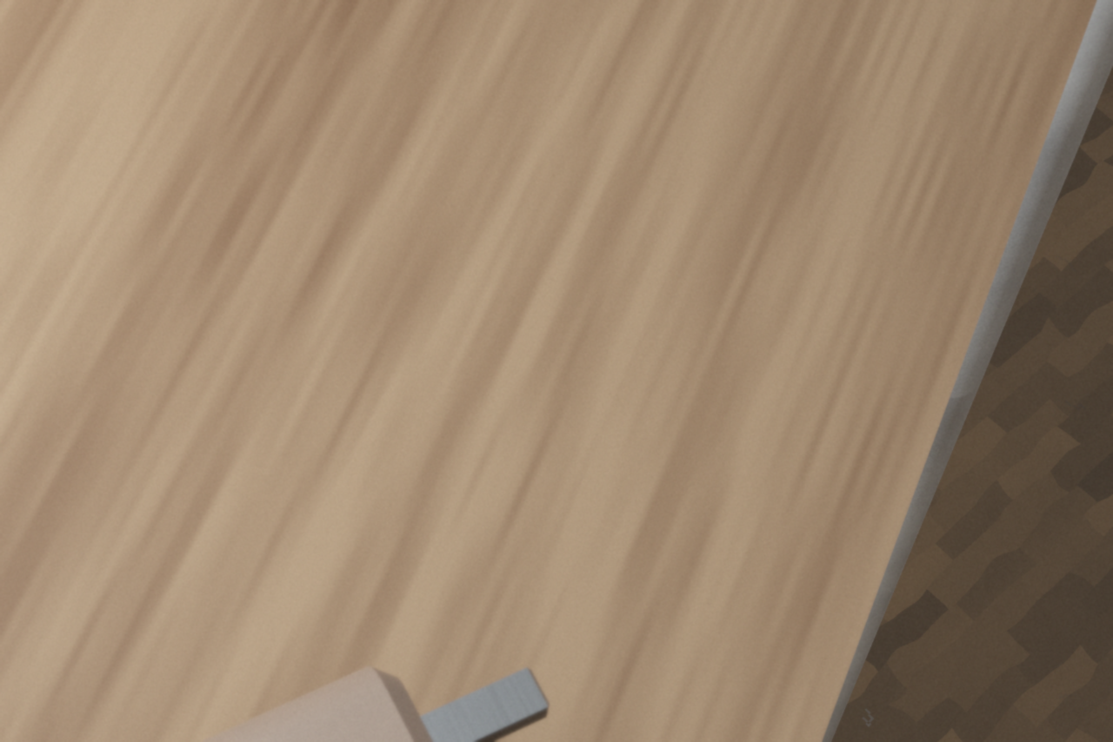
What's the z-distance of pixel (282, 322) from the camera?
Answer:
0.420 m
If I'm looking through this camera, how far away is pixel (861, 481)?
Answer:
0.413 m
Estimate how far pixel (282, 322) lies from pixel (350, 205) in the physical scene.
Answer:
0.023 m
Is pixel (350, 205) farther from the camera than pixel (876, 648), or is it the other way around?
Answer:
pixel (876, 648)
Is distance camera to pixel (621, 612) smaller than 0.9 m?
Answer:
yes
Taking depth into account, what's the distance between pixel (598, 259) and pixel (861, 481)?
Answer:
0.052 m
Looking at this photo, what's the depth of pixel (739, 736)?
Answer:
0.394 m
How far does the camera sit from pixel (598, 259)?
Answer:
0.428 m
